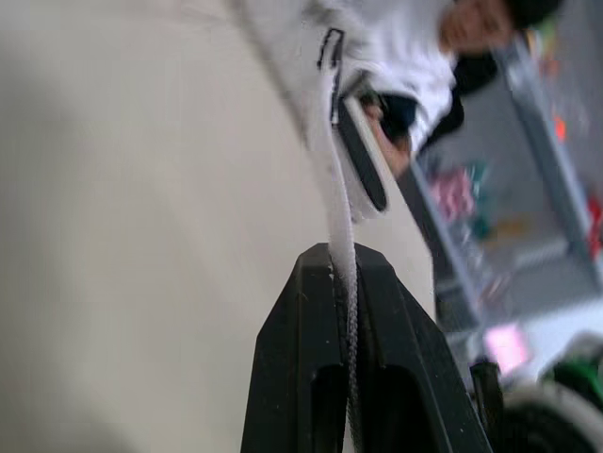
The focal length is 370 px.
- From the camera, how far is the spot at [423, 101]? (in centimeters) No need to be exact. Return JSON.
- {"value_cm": 100}
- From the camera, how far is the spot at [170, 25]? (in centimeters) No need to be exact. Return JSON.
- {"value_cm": 19}
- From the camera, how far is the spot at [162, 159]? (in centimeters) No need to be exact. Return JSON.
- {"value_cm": 15}
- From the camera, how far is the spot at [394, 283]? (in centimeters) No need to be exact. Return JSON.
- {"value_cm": 7}
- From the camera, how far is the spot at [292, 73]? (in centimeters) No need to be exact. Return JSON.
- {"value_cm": 29}
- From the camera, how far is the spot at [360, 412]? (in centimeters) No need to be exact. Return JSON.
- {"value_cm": 6}
